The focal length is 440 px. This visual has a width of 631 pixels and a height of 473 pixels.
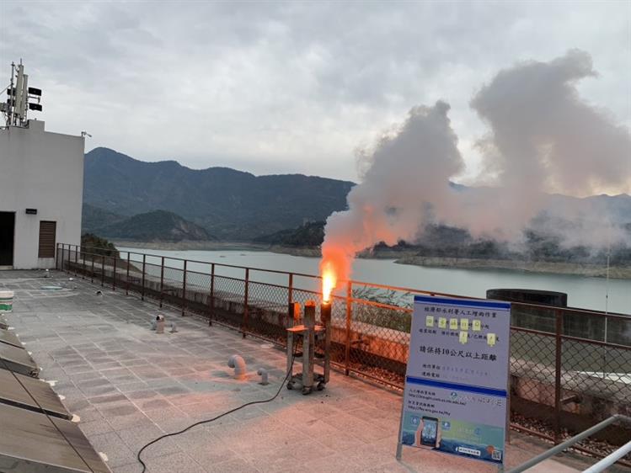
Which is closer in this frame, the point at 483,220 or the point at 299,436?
the point at 299,436

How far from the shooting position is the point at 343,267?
7922mm

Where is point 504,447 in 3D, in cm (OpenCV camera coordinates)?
(153, 171, 352)

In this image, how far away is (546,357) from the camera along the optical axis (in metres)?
7.38

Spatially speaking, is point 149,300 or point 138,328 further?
point 149,300

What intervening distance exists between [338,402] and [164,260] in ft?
27.9

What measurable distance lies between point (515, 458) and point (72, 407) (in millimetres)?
4693

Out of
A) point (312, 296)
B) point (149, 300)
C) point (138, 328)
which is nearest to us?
point (312, 296)

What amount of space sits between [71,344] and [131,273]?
8.38m

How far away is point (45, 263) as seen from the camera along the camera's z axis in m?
23.5

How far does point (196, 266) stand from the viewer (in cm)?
1396

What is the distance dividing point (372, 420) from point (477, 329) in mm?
1762

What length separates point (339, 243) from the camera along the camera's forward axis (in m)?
8.12

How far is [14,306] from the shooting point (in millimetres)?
11555

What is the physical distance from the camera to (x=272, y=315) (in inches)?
366

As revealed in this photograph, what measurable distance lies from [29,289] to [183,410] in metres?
13.3

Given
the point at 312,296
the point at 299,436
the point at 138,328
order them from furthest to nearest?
the point at 138,328 → the point at 312,296 → the point at 299,436

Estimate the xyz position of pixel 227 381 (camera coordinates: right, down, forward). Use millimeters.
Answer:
(-1228, 2020, 6045)

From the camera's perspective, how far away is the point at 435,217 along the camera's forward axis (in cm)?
862

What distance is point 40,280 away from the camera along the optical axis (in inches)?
711

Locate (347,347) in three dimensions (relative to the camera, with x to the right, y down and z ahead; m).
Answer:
(0.48, 1.66, 6.53)

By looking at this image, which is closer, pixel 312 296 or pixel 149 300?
pixel 312 296

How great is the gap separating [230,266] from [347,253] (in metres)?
2.96
